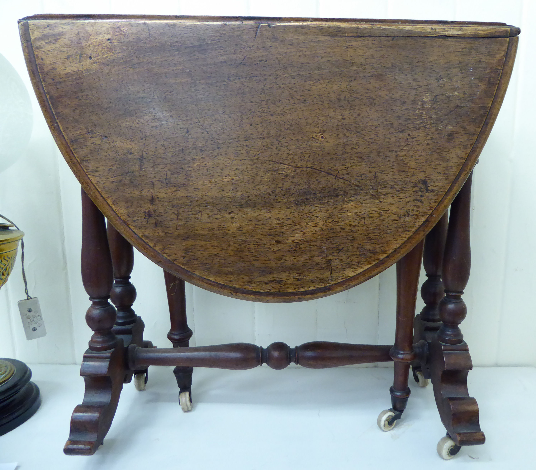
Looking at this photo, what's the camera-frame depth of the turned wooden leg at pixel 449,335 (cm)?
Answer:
78.9 cm.
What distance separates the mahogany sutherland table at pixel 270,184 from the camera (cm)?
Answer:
69.2 cm.
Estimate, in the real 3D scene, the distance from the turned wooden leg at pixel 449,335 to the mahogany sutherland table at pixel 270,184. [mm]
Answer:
348 mm.
